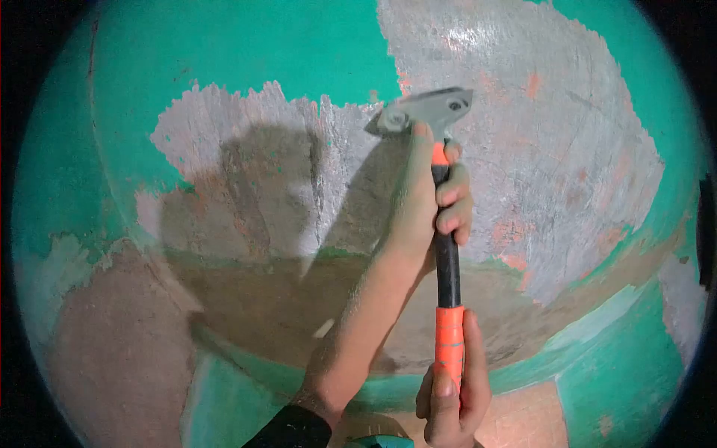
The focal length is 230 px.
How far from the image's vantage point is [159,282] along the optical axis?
0.397m

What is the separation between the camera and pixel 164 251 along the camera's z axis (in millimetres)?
348

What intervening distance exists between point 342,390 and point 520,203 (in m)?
0.359

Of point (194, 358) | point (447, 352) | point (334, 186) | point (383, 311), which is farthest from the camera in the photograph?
point (194, 358)

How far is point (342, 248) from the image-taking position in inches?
13.36

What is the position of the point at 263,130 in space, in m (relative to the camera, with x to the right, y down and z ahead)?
(-0.116, -0.118, 0.230)

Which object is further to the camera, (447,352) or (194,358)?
(194,358)

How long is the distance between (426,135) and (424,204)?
62 mm

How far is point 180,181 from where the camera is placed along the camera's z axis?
0.853 feet

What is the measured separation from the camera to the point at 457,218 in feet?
0.540

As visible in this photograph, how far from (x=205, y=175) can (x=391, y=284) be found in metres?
0.284

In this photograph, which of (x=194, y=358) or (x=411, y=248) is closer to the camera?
(x=411, y=248)

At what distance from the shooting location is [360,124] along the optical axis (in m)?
0.229

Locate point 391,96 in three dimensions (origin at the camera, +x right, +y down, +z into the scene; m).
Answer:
(0.029, -0.141, 0.207)

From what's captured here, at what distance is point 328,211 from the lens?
301mm

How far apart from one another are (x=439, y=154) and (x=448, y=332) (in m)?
0.148

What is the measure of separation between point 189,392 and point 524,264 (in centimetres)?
98.6

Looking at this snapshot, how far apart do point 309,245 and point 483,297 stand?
35.1 centimetres

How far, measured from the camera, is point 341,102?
21.4 cm

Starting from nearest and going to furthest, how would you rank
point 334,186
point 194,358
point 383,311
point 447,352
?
point 447,352, point 383,311, point 334,186, point 194,358

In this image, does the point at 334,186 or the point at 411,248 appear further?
the point at 334,186

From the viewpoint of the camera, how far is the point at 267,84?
7.65 inches

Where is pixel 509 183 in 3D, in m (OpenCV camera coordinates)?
(0.196, -0.067, 0.261)
